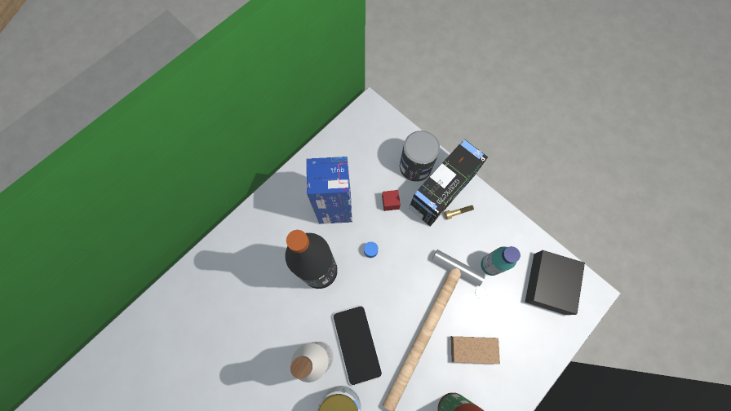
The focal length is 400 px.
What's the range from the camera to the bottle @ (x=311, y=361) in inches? about 23.2 inches
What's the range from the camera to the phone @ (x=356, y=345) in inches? about 31.2 inches
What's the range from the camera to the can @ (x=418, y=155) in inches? about 31.7 inches
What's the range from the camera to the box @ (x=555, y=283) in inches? about 31.3 inches
